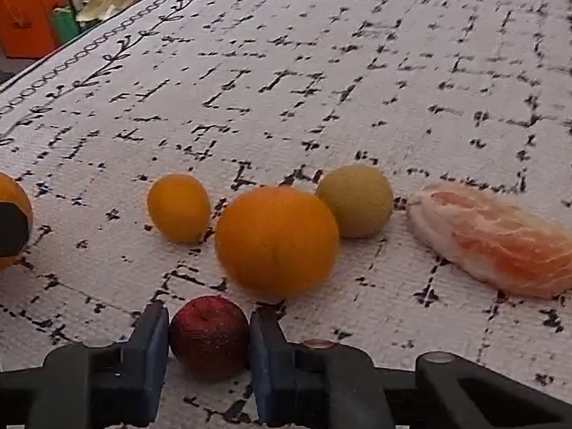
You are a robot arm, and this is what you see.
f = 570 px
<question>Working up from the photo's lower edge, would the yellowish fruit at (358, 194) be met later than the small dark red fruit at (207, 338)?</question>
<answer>yes</answer>
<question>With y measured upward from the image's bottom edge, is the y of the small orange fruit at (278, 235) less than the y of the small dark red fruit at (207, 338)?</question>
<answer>no</answer>
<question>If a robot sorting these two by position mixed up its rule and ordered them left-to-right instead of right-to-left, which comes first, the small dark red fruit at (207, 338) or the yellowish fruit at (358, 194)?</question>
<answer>the small dark red fruit</answer>
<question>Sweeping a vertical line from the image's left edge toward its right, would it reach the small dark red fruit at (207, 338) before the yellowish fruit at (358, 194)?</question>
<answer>yes</answer>
